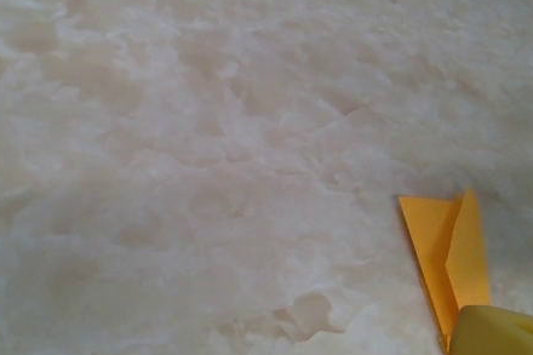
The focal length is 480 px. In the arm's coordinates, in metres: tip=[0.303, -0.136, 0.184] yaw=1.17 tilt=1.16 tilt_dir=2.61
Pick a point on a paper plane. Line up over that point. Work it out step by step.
Paper plane: pixel (450, 259)
Where the gripper would land: below the picture
Offset right in the picture ≈ 0.209 m
Offset up in the picture ≈ 0.114 m
Picture right, in the arm's axes = (cos(yaw), sin(yaw)) = (cos(1.17), sin(1.17)) = (0.390, 0.921)
Picture up, in the arm's axes = (-sin(yaw), cos(yaw)) = (-0.921, 0.390)
Move = offset right × picture right + offset up × picture up = 0.209 × (0.390, 0.921) + 0.114 × (-0.921, 0.390) = (-0.023, 0.237) m
Target = tip + move = (0.303, -0.136) + (-0.023, 0.237) = (0.280, 0.101) m
Distance to move = √((-0.023)² + 0.237²) = 0.238 m
Lined up before the move (within 0.02 m)? 0.238 ≥ 0.02, so no
